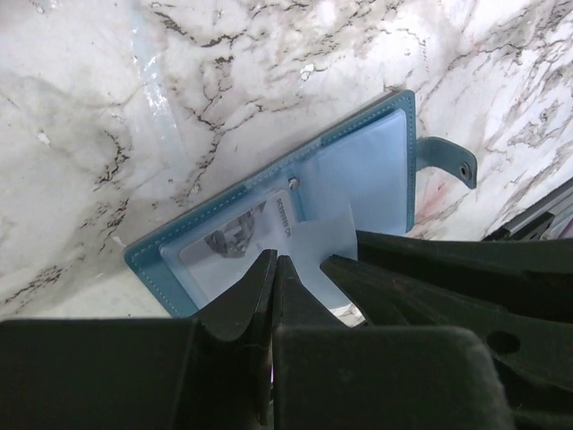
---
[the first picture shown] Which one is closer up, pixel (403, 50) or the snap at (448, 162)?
pixel (403, 50)

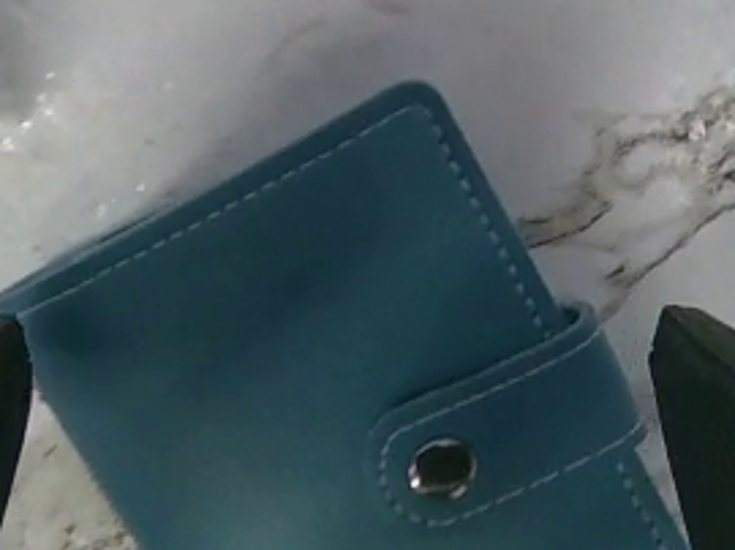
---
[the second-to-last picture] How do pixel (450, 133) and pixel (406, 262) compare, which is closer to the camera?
pixel (406, 262)

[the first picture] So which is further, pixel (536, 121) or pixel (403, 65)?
pixel (536, 121)

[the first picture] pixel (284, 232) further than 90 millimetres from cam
yes

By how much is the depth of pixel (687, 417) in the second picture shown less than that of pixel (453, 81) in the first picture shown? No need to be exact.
70 millimetres

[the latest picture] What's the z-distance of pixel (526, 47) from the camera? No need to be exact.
about 162 millimetres

